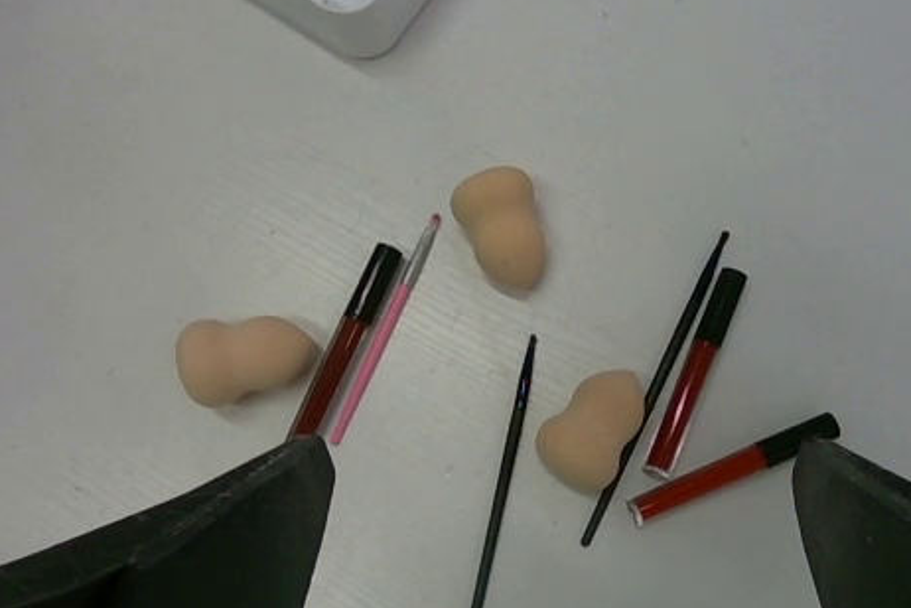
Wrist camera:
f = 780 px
**Question:** with the black pencil near <527, 368> stationary, does the gripper need to move left to line up with it? Answer in JSON.
**Answer:** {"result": true}

**Question:** Which horizontal direction in the frame should the gripper slide to line up with the pink pencil near <399, 299>? Answer in JSON.
**Answer:** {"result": "left"}

